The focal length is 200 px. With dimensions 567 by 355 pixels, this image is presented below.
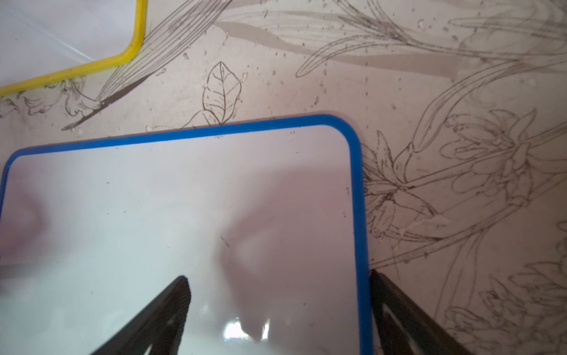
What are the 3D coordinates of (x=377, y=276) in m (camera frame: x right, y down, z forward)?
(0.045, 0.043, 0.091)

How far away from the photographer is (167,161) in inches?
5.51

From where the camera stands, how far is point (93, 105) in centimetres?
16.7

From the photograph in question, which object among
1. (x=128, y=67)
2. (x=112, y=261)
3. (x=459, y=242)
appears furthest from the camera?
(x=128, y=67)

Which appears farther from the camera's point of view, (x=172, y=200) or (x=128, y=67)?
(x=128, y=67)

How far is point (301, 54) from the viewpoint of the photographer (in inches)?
4.90

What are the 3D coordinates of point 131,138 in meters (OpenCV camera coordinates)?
(-0.112, -0.025, 0.151)

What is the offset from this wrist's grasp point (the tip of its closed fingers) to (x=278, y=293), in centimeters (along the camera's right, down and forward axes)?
(0.0, 1.0, 1.4)

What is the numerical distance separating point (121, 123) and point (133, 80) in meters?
0.033

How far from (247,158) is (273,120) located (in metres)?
0.027

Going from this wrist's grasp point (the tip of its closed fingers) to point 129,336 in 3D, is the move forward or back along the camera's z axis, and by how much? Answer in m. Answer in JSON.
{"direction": "back", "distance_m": 0.034}

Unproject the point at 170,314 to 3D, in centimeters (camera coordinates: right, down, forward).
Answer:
(-4.3, 5.2, 8.0)

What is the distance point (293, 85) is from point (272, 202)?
0.068m

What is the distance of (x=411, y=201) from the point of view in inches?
3.89

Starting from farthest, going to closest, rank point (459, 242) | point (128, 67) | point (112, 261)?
point (128, 67)
point (112, 261)
point (459, 242)

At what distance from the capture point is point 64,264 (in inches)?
5.99

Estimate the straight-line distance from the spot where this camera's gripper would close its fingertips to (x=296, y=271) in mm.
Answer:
16

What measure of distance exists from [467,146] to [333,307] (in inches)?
3.88

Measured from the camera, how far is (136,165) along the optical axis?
0.481ft

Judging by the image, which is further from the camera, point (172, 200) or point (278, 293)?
point (172, 200)

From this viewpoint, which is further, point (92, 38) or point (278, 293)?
point (92, 38)

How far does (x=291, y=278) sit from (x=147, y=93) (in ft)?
0.526

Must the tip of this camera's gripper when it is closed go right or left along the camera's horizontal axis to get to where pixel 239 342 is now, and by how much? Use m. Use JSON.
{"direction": "left", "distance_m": 0.022}

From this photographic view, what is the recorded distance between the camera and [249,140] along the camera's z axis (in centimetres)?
12.6

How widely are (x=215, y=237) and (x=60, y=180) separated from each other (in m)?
0.151

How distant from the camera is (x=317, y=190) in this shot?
111 millimetres

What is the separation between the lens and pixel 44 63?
0.191 meters
